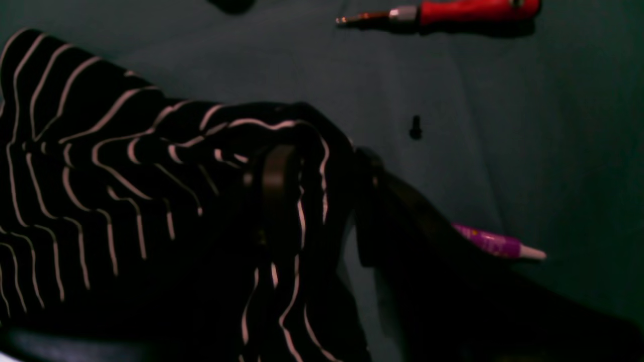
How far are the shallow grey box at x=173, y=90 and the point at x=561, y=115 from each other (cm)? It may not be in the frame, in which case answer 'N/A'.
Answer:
N/A
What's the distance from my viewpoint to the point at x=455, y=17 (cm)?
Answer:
20.5 cm
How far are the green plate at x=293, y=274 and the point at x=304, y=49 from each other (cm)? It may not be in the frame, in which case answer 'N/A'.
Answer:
N/A
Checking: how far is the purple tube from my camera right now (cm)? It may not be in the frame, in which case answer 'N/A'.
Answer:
19.3 cm
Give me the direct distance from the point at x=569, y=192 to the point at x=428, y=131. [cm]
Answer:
11.1 cm
